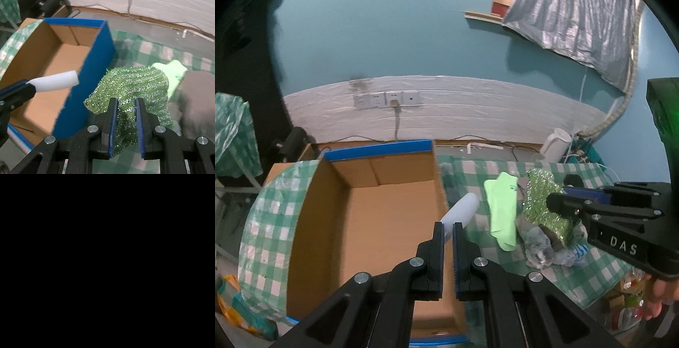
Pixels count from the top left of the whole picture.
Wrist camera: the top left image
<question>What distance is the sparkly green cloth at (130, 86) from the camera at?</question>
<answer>It's roughly 12.7 cm from the lens.</answer>
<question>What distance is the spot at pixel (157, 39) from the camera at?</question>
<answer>It's roughly 81.6 cm from the lens.</answer>
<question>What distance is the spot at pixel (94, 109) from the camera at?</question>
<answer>It's roughly 13.5 cm from the lens.</answer>
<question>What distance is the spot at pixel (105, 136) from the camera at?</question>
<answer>It's roughly 7.7 cm from the lens.</answer>
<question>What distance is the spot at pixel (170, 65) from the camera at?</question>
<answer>It's roughly 33.2 cm from the lens.</answer>
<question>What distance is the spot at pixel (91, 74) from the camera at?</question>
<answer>It's roughly 29.4 cm from the lens.</answer>
